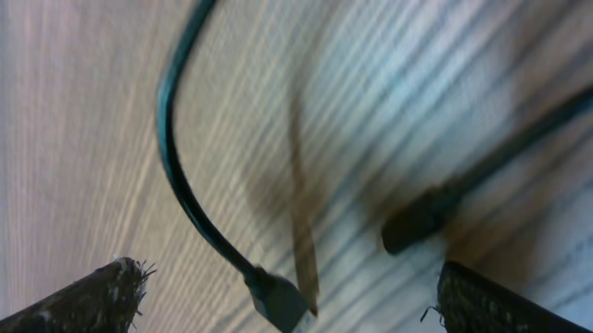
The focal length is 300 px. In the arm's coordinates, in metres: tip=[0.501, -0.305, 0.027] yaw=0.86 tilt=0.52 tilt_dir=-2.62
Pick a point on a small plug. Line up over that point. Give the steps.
Small plug: at (417, 221)
Going straight down, the gripper lands at: (329, 234)
Error right in the picture: about 0.032 m
Error up in the picture: about 0.013 m
Picture right, in the arm's axes = (cos(yaw), sin(yaw)) = (cos(0.86), sin(0.86)) = (0.652, 0.758)
Picture up, in the arm's axes = (-sin(yaw), cos(yaw)) = (-0.758, 0.652)
Move = error right * picture right + error up * picture up = 0.032 * (0.652, 0.758) + 0.013 * (-0.758, 0.652) = (0.011, 0.033) m
New position = tip + move = (0.501, -0.305) + (0.011, 0.033) = (0.512, -0.272) m
Distance to move = sqrt(0.011^2 + 0.033^2) = 0.035 m
Lined up before the move (within 0.02 m)? 0.035 >= 0.02, so no
